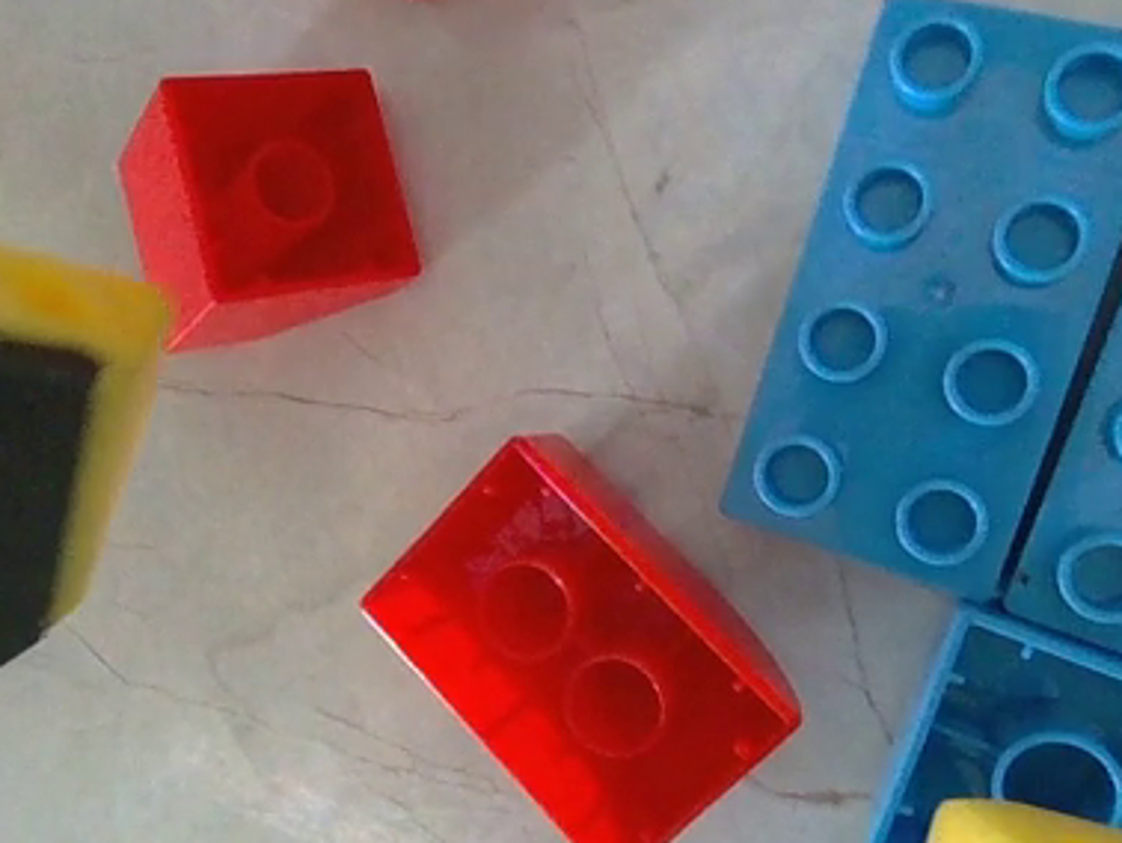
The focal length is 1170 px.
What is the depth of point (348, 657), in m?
0.180
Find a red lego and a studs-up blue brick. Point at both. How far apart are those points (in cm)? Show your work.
Red lego: at (598, 663), depth ≈ 14.4 cm
Studs-up blue brick: at (998, 140), depth ≈ 12.6 cm
Offset in the image plane ≈ 7.3 cm
Depth offset = 14.4 − 12.6 = 1.8 cm
Straight-line distance = √(offset in the image plane² + depth offset²) = √(7.3² + 1.8²) = 7.5 cm
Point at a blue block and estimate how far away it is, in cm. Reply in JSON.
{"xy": [1031, 719], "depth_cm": 12.7}
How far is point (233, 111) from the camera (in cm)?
16.0
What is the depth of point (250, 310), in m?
0.161
